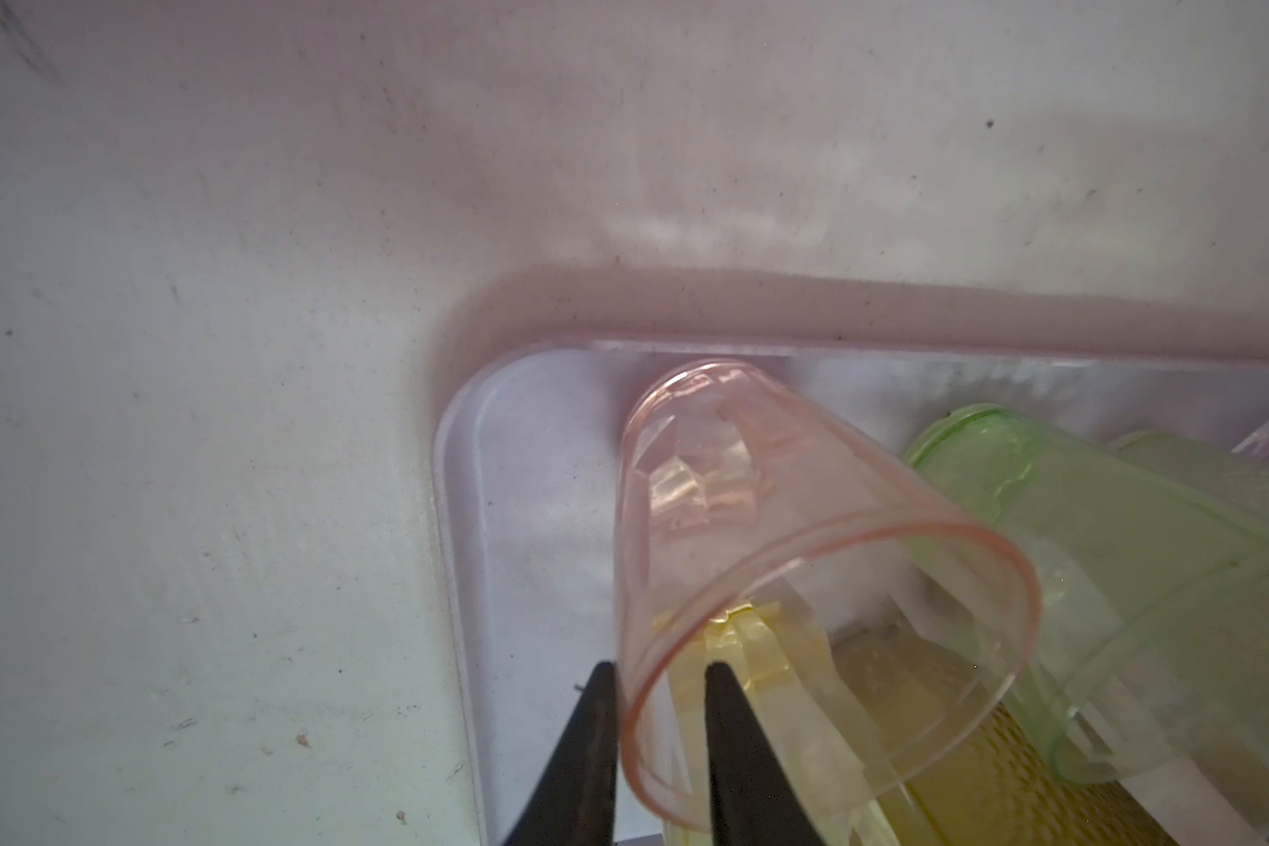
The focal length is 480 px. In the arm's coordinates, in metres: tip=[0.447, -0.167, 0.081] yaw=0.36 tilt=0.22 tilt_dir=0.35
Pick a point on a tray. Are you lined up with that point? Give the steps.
Tray: at (526, 442)
Where the gripper would land: (616, 501)
Offset right in the image ≈ -0.024 m
Offset up in the image ≈ 0.023 m
Image right, in the arm's axes = (cos(yaw), sin(yaw)) = (cos(0.36), sin(0.36)) = (0.936, 0.352)
Image up, in the arm's axes = (-sin(yaw), cos(yaw)) = (-0.352, 0.936)
Move = offset right × image right + offset up × image up = -0.024 × (0.936, 0.352) + 0.023 × (-0.352, 0.936) = (-0.031, 0.013) m
Target = tip + move = (0.447, -0.167) + (-0.031, 0.013) = (0.416, -0.154) m
Length of the move = √((-0.031)² + 0.013²) = 0.034 m
Lined up (within 0.02 m)? 0.034 ≥ 0.02, so no
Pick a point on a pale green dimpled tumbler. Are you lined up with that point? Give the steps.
Pale green dimpled tumbler: at (1194, 603)
Where the gripper would land: (616, 501)
Offset right in the image ≈ 0.107 m
Offset up in the image ≈ 0.013 m (as if seen from straight overhead; perspective puts the point's pixel below the landing spot)
Image right, in the arm's axes = (cos(yaw), sin(yaw)) = (cos(0.36), sin(0.36)) = (0.936, 0.352)
Image up, in the arm's axes = (-sin(yaw), cos(yaw)) = (-0.352, 0.936)
Move = offset right × image right + offset up × image up = 0.107 × (0.936, 0.352) + 0.013 × (-0.352, 0.936) = (0.096, 0.050) m
Target = tip + move = (0.447, -0.167) + (0.096, 0.050) = (0.543, -0.117) m
Length of the move = √(0.096² + 0.050²) = 0.108 m
Lined up (within 0.02 m)? 0.108 ≥ 0.02, so no
